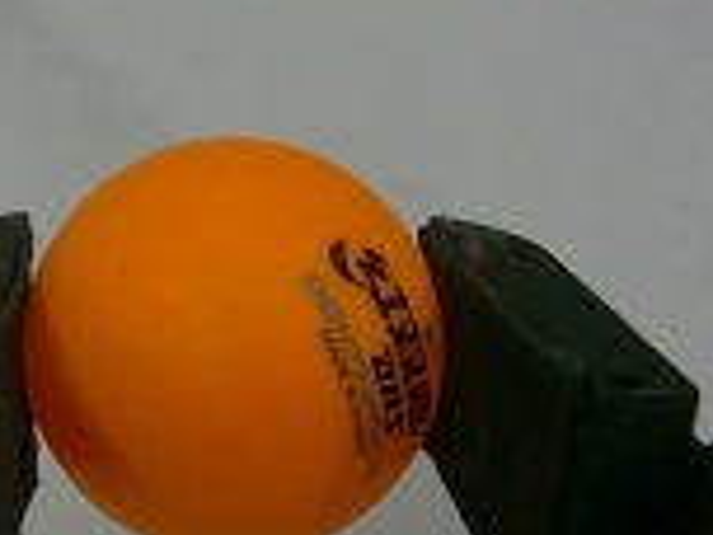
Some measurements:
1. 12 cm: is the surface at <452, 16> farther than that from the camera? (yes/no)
Yes
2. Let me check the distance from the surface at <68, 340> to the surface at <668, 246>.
18.7 cm
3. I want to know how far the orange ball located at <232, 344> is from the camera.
7.8 cm
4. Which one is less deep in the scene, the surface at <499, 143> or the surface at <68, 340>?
The surface at <68, 340>
